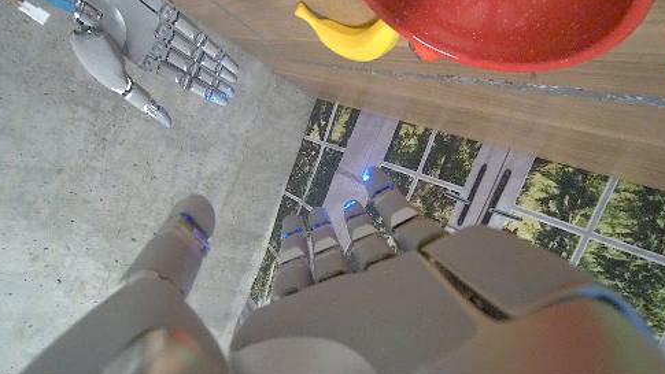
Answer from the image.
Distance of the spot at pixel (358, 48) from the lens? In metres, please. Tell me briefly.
The camera is 0.401 metres from the spot at pixel (358, 48).
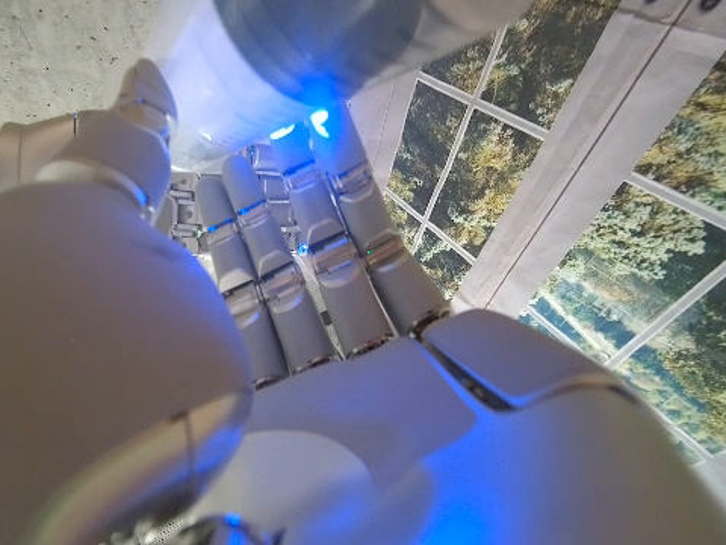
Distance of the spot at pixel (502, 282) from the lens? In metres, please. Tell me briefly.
The camera is 0.572 metres from the spot at pixel (502, 282).
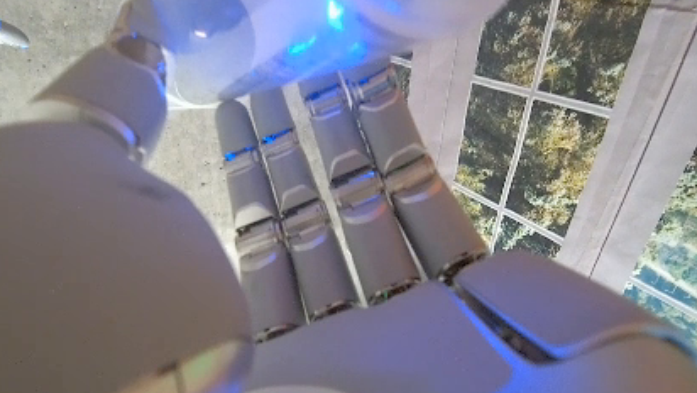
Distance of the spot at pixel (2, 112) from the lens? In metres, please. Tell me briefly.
The camera is 0.602 metres from the spot at pixel (2, 112).
